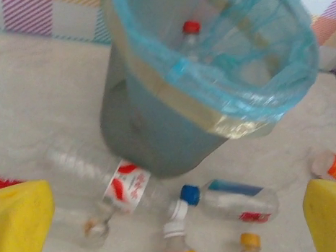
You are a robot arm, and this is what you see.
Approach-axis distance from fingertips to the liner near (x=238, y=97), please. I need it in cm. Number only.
15.3
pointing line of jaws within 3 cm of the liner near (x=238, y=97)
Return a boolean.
False
